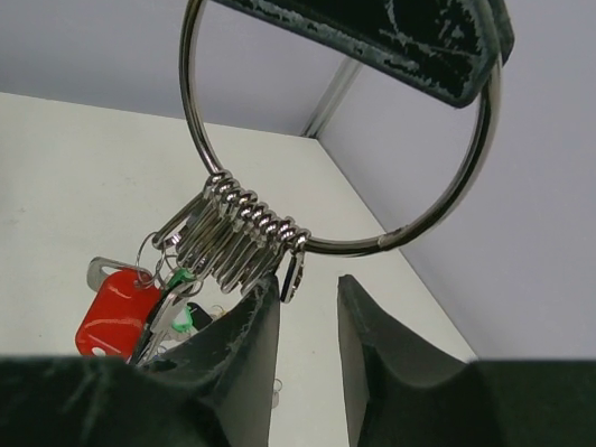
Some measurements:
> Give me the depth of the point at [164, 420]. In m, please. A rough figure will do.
about 0.04 m
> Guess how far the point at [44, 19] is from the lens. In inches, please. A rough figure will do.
about 24 in
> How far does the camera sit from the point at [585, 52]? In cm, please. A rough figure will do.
about 59 cm
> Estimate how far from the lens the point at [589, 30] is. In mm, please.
about 584 mm
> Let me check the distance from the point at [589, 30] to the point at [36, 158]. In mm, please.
about 745 mm
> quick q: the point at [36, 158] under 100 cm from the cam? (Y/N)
Y
